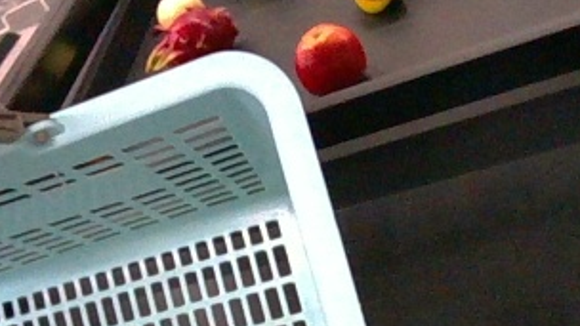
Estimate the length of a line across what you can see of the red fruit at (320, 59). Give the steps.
Real span ≈ 8.8 cm
Edge pixels: (296, 67), (362, 46)
Span in the image = √((362 − 296)² + (67 − 46)²) = 69 px
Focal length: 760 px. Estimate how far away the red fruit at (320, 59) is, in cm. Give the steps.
Distance from the camera = focal length × real span ÷ span in the image = 760 × 8.8 ÷ 69 = 96.9 cm
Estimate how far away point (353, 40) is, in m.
0.975
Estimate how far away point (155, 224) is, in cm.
55.2
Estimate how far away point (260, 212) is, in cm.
55.0
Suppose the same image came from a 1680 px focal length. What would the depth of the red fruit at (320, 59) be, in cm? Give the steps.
Distance from the camera = focal length × real span ÷ span in the image = 1680 × 8.8 ÷ 69 = 214.3 cm
